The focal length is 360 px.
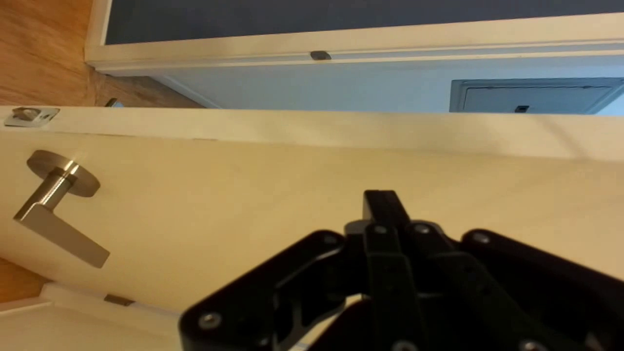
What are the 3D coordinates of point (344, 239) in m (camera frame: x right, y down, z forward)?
(0.011, 0.022, 0.125)

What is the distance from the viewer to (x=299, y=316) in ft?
0.367

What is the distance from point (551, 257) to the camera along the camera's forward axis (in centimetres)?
11.0

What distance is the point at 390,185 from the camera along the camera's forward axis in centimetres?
18.6

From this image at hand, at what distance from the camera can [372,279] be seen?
94mm

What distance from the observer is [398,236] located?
0.132m

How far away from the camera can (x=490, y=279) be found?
94 mm

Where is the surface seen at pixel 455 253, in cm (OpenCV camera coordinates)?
(4.2, 2.3, 10.6)

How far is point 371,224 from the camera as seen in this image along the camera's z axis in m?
0.132

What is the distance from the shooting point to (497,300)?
0.278ft

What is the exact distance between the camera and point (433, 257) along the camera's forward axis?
0.106 meters

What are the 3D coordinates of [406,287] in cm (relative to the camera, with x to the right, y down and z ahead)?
(2.4, 2.8, 9.1)
